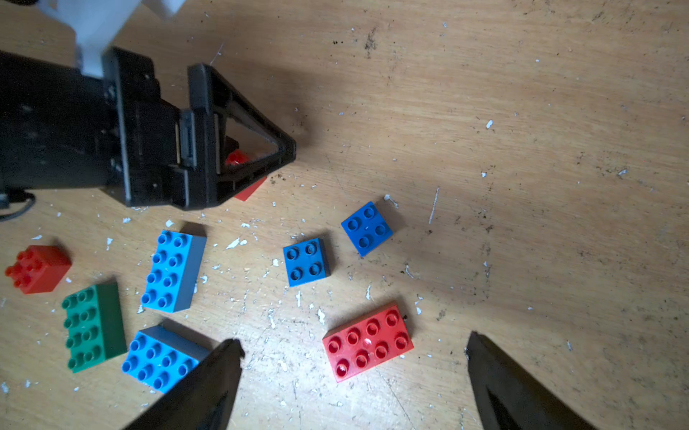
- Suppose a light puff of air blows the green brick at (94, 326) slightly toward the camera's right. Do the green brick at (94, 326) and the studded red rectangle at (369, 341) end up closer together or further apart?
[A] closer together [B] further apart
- [A]
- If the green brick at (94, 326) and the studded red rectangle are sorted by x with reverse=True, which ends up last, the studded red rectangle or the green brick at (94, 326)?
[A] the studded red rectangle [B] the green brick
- [B]
